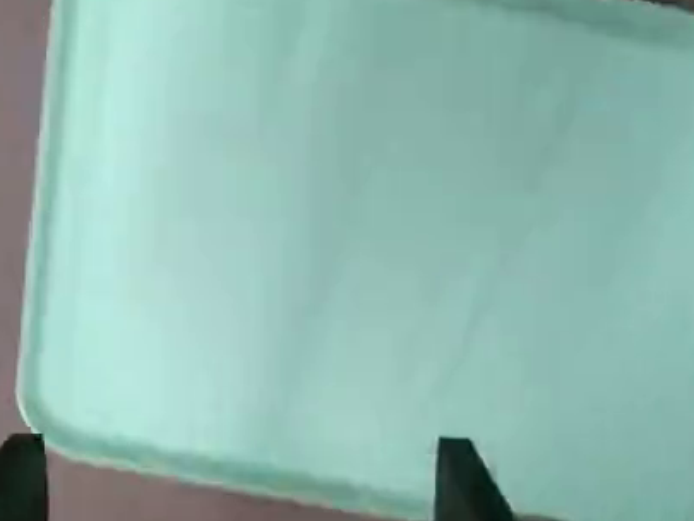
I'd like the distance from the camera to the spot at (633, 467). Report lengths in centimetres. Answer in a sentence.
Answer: The distance from the camera to the spot at (633, 467) is 36.5 centimetres.
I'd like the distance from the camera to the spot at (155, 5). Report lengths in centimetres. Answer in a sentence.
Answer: The distance from the camera to the spot at (155, 5) is 26.6 centimetres.
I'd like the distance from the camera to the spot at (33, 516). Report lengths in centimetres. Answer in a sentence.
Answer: The distance from the camera to the spot at (33, 516) is 13.1 centimetres.
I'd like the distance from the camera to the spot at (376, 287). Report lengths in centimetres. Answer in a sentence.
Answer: The distance from the camera to the spot at (376, 287) is 31.8 centimetres.
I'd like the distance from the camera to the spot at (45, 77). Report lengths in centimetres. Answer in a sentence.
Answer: The distance from the camera to the spot at (45, 77) is 27.2 centimetres.
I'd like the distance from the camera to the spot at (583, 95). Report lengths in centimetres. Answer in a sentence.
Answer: The distance from the camera to the spot at (583, 95) is 29.5 centimetres.
